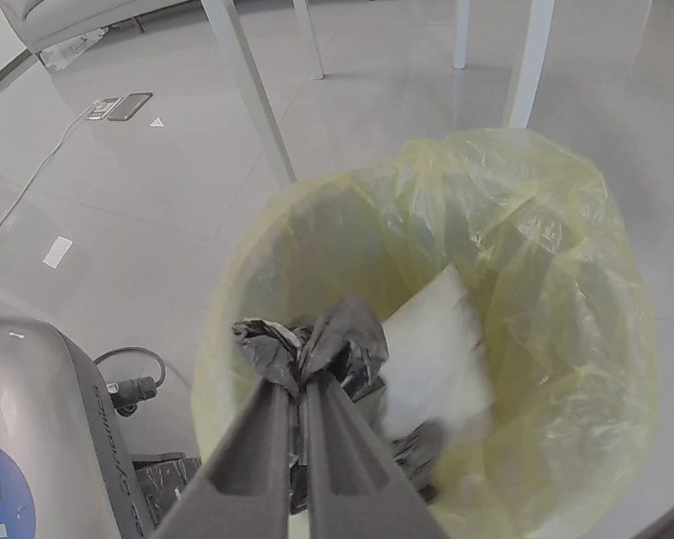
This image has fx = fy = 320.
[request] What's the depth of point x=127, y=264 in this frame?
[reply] 513 mm
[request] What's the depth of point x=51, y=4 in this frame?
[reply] 998 mm
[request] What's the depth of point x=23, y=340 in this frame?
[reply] 193 mm
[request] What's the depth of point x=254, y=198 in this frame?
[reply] 540 mm
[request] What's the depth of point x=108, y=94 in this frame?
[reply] 902 mm
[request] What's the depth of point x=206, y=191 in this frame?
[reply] 566 mm
